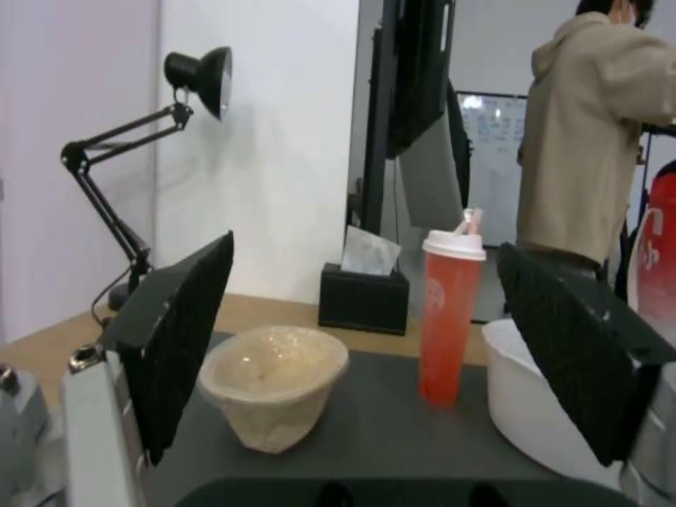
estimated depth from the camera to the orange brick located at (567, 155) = orange brick not visible
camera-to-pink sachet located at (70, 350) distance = pink sachet not visible
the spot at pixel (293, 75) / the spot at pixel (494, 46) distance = 92.4 inches
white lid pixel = (454, 245)
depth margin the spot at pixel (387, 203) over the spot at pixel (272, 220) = 75.4 inches
